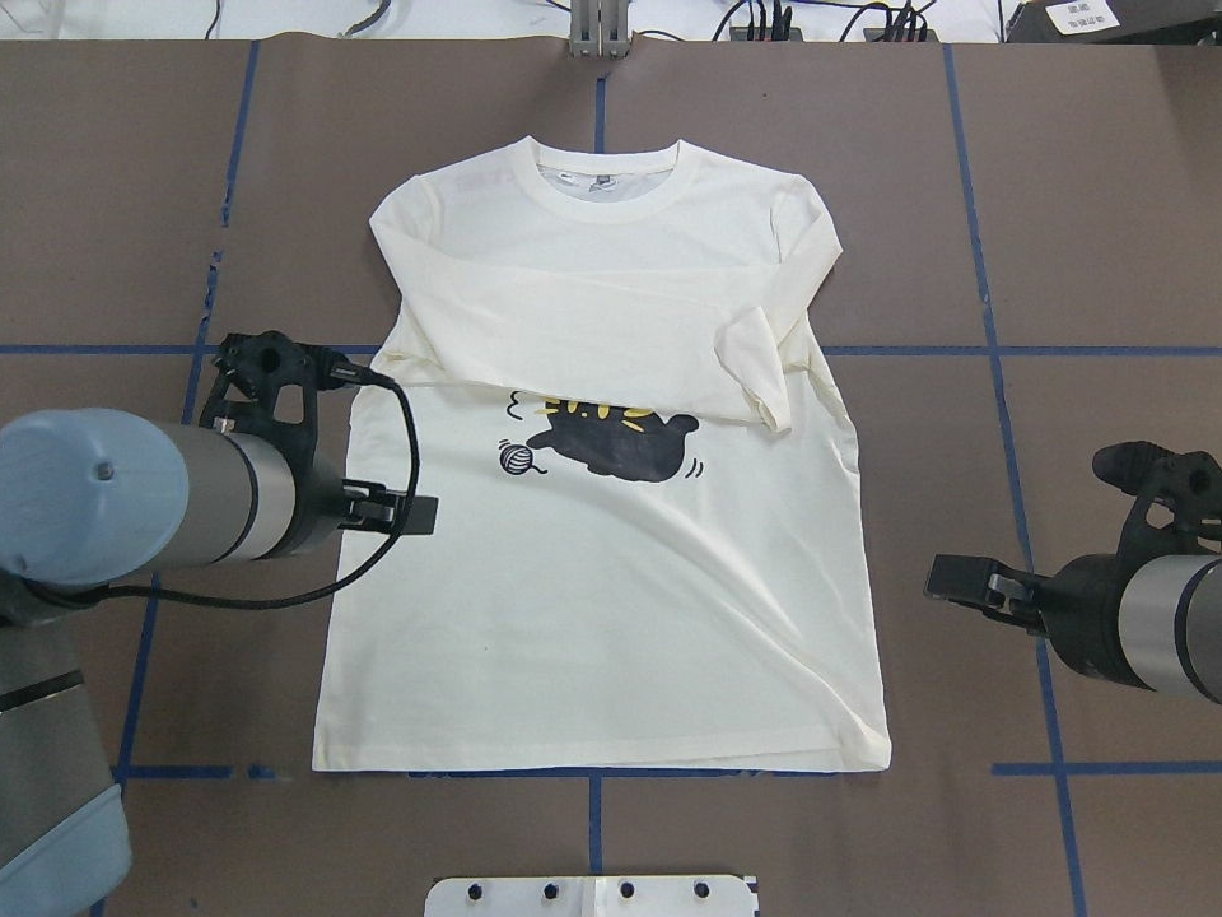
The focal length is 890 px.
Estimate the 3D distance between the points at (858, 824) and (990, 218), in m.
0.64
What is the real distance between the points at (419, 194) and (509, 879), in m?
0.68
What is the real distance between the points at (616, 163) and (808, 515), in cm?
44.1
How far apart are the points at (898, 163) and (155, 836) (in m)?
0.97
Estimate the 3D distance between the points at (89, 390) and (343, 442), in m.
0.26
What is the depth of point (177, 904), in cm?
71.3
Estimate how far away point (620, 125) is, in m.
1.00
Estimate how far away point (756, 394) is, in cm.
86.1
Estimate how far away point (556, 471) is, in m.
0.84
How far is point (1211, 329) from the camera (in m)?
0.91
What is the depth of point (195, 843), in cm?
73.5
